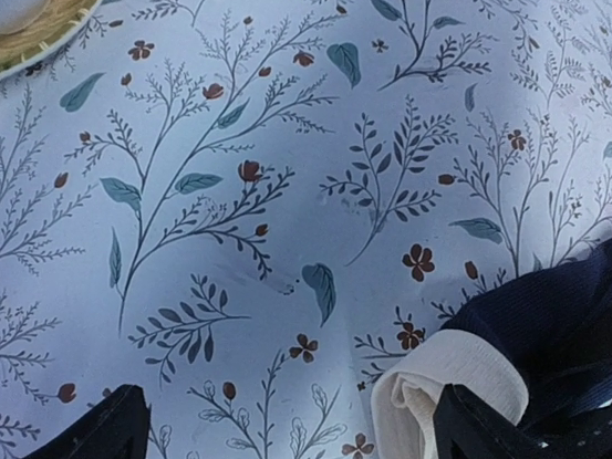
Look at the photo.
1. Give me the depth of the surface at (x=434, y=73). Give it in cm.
20.9 centimeters
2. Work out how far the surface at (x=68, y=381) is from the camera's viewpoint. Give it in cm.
14.8 centimeters
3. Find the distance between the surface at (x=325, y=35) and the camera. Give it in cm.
20.9 centimeters
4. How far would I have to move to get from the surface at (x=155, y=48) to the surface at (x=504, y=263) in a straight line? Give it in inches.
9.2 inches
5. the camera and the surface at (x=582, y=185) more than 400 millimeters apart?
Nope
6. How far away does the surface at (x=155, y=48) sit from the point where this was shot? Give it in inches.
7.8 inches
